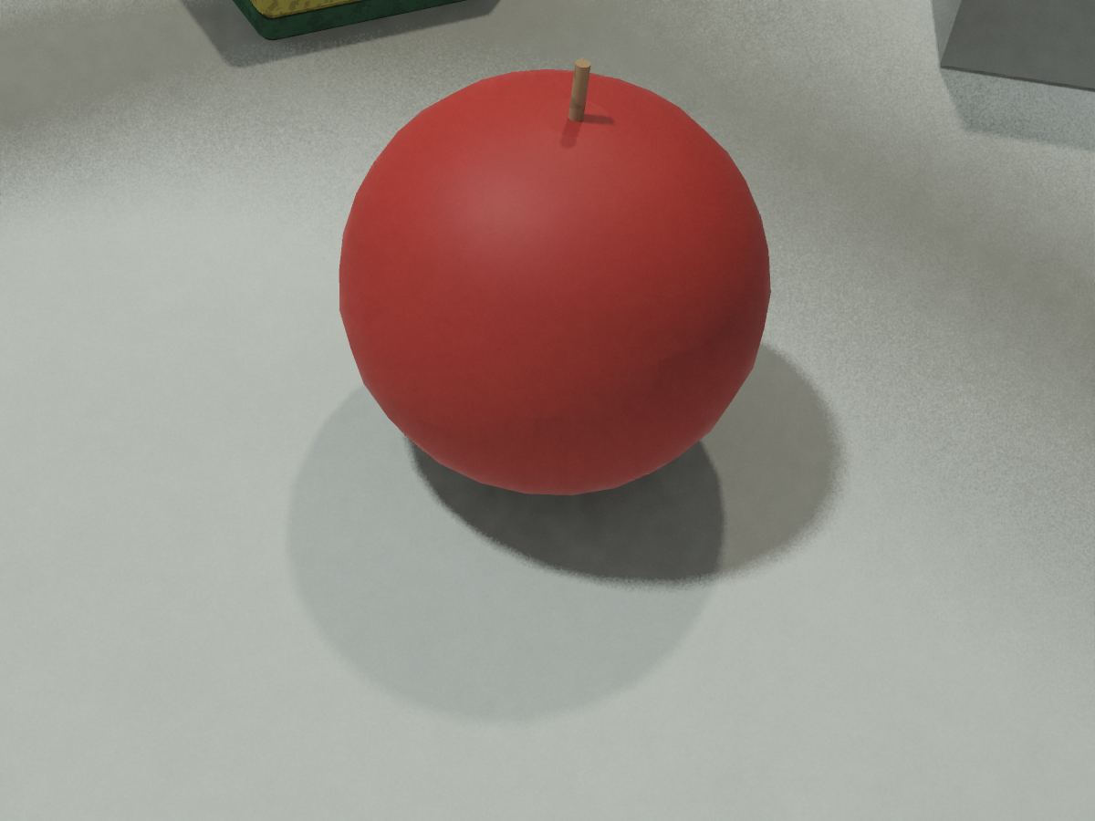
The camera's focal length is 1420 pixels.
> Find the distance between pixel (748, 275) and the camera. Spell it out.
Twenty-four centimetres
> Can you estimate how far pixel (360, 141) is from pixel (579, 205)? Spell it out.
Fourteen centimetres
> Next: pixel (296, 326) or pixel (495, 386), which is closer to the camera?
Pixel (495, 386)
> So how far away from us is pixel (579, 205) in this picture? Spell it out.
Twenty-two centimetres
